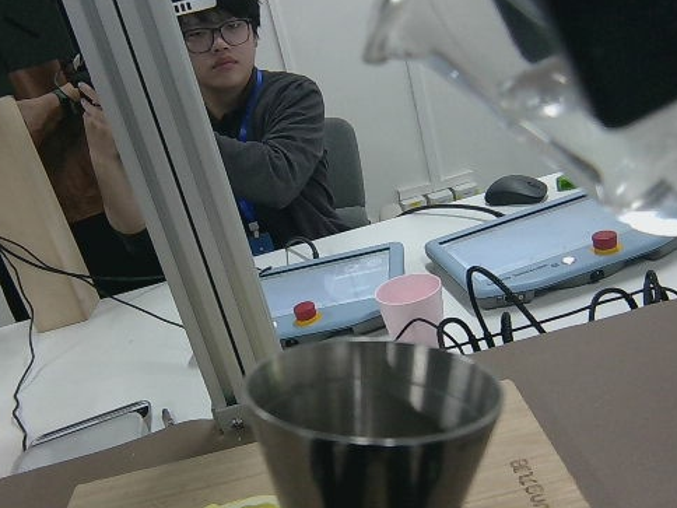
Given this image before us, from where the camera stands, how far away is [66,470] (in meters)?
0.522

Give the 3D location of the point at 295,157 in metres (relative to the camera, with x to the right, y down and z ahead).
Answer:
(-0.079, -0.177, 1.197)

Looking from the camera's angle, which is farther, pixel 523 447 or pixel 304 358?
pixel 523 447

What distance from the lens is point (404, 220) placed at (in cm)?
118.0

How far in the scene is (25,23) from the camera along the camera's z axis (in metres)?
0.966

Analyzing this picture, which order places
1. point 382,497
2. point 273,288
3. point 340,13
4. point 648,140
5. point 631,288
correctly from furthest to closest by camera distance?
1. point 340,13
2. point 273,288
3. point 631,288
4. point 648,140
5. point 382,497

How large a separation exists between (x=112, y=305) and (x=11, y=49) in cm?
45.9

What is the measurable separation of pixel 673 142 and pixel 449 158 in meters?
2.410

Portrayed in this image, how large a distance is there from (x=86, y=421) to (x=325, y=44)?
180.0cm

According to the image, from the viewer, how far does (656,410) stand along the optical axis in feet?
1.401

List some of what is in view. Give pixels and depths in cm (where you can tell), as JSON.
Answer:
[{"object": "jigger", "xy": [369, 466], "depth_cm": 9.2}, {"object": "bench", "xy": [421, 231]}, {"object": "clear glass cup", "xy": [523, 53]}]

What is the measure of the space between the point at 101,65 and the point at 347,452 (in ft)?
1.265

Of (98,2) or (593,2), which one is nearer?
(593,2)

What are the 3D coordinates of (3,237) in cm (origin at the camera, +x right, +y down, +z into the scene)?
(-56.0, -2.8, 106.8)

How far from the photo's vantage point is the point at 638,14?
11.0cm

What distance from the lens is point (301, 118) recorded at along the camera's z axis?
1.223 m

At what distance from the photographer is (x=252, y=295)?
47.6 cm

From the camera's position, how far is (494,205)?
3.751 feet
